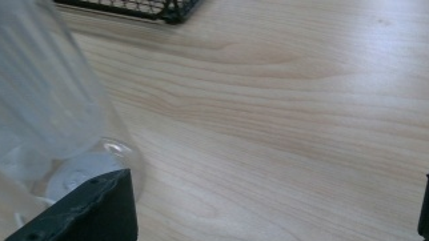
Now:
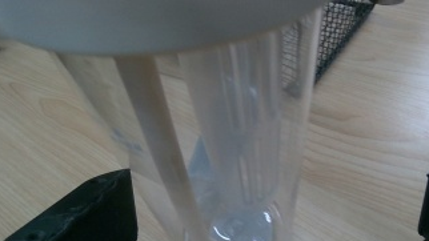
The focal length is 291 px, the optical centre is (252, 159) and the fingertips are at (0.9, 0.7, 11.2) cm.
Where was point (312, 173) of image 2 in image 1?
[177, 109]
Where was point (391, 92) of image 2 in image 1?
[286, 16]
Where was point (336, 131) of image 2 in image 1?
[208, 61]
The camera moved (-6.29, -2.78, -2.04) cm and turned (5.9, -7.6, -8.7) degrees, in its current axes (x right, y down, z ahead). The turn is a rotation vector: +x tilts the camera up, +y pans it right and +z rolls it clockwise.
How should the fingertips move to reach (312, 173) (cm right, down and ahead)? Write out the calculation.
Match in image 1: (177, 109)
Lens distortion: small
With the camera's turn undone = (177, 109) rotated by (-5.9, 7.6, 8.7) degrees = (223, 133)
Shift in x = 223 − 312 = -89 px
Pixels from centre = 223 − 252 = -29 px
Depth = (focal length × move right − pixels from centre × move ahead) / shift = (291 × (-6.29) − (-29) × (-2.04)) / (-89) = (-1830.39 − 59.16) / (-89) = -1889.55 / (-89) = 21.2 cm
Right of the camera = (x − centre x) × depth / focal length = (312 − 252) × 21.2 / 291 = 4.4 cm
Down from the camera = (y − centre y) × depth / focal length = (173 − 159) × 21.2 / 291 = 1.0 cm
From the fingertips = (right, down, depth) − fingertips = (4.4, 1.0, 21.2) − (0.9, 0.7, 11.2) = (3.5, 0.3, 10.0) cm
Would the fingertips close on that exact spot? no
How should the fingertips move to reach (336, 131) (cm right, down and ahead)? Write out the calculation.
Match in image 1: (208, 61)
Lens distortion: small
With the camera's turn undone = (208, 61) rotated by (-5.9, 7.6, 8.7) degrees = (260, 92)
Shift in x = 260 − 336 = -76 px
Pixels from centre = 260 − 252 = 8 px
Depth = (focal length × move right − pixels from centre × move ahead) / shift = (291 × (-6.29) − 8 × (-2.04)) / (-76) = (-1830.39 − (-16.32)) / (-76) = -1814.07 / (-76) = 23.9 cm
Right of the camera = (x − centre x) × depth / focal length = (336 − 252) × 23.9 / 291 = 6.9 cm
Down from the camera = (y − centre y) × depth / focal length = (131 − 159) × 23.9 / 291 = -2.3 cm
From the fingertips = (right, down, depth) − fingertips = (6.9, -2.3, 23.9) − (0.9, 0.7, 11.2) = (6.0, -3.0, 12.7) cm
Would the fingertips close on that exact spot? no
